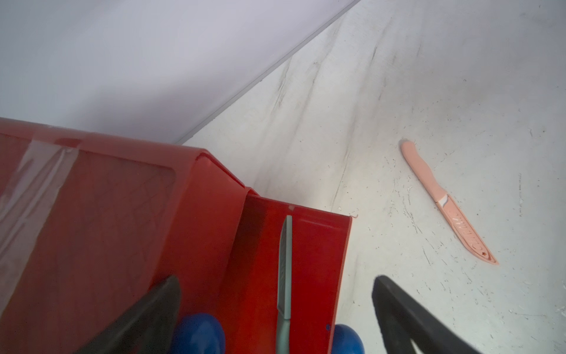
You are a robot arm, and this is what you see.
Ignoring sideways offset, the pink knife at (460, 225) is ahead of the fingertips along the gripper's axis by 13.4 cm.
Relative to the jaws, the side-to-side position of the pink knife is 23.1 cm right.
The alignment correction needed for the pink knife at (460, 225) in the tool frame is 23.1 cm right and 7.9 cm down.
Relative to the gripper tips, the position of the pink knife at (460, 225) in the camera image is higher.
